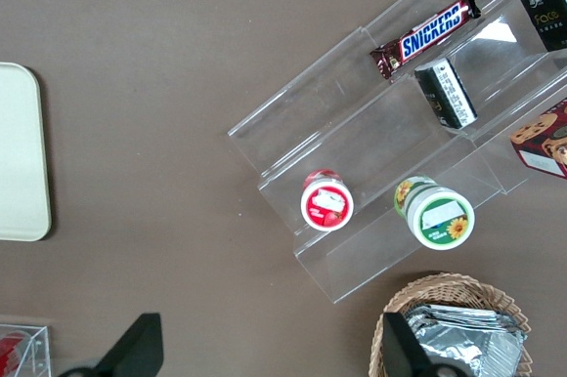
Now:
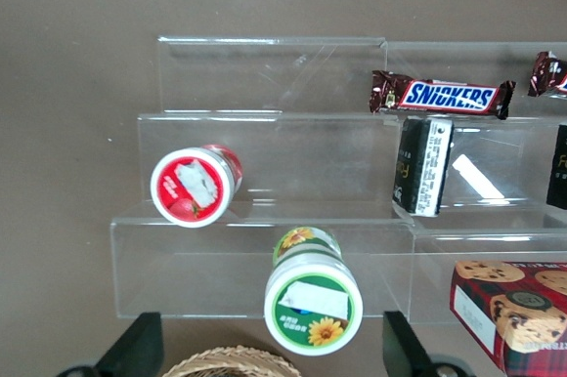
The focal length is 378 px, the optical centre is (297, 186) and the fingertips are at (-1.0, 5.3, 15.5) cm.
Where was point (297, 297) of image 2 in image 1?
[430, 220]
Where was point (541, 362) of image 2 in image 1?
out of view
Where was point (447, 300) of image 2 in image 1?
[520, 162]
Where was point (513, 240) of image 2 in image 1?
[542, 93]
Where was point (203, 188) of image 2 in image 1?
[334, 200]
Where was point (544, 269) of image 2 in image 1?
out of view
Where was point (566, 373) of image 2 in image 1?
out of view
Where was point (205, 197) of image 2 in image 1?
[338, 205]
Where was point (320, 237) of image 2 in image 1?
[416, 181]
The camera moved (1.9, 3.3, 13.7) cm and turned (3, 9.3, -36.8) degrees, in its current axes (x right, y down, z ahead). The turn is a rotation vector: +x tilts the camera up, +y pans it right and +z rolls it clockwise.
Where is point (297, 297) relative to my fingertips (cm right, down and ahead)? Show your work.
Same point in image 1: (430, 220)
Lens distortion: small
Without the rotation = (430, 220) rotated by (-3, -9.3, 36.8) degrees = (318, 290)
Shift in x = 318 - 297 = 21 px
Pixels from centre = 318 - 297 = 21 px
Depth = (focal length * move right - pixels from centre * move ahead) / shift = (378 * 1.9 - 21 * 13.7) / 21 = (718.2 - 287.7) / 21 = 430.5 / 21 = 20.5 cm
Right of the camera = (x - centre x) * depth / focal length = (297 - 297) * 20.5 / 378 = 0.0 cm
Down from the camera = (y - centre y) * depth / focal length = (297 - 186) * 20.5 / 378 = 6.0 cm
From the fingertips = (right, down, depth) - fingertips = (0.0, 6.0, 20.5) - (-1.0, 5.3, 15.5) = (1.0, 0.7, 5.0) cm
Between the fingers? no
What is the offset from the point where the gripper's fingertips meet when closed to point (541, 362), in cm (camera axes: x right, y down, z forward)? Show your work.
Same point in image 1: out of view, so can't triangulate
Depth ~ 21.7 cm
Right of the camera ~ 14.2 cm
Down from the camera ~ 10.3 cm
From the fingertips = (right, down, depth) - fingertips = (14.2, 10.3, 21.7) - (-1.0, 5.3, 15.5) = (15.2, 5.0, 6.2) cm
Between the fingers? no
